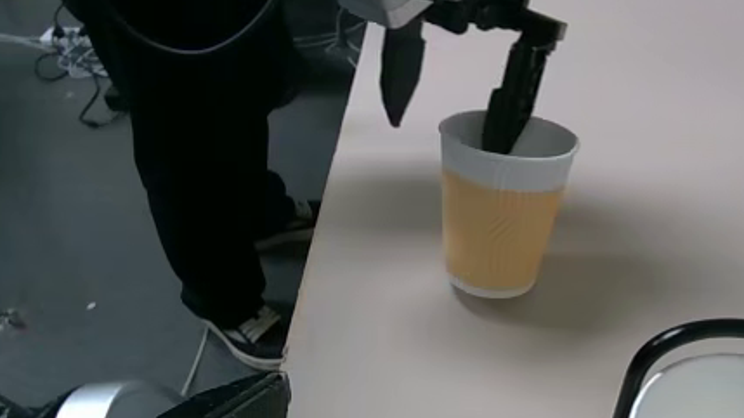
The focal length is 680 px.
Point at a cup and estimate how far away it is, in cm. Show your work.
Position in the image: (500, 196)
Endpoints: (444, 204), (559, 204)
Size in pixels = 559 - 444 = 115 px
Actual size ≈ 6.0 cm
Distance = focal length · actual size / size in pixels = 680 · 6.0 / 115 = 35.5 cm
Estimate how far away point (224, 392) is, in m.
0.088
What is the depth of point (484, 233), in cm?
35.7
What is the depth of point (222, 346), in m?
1.395
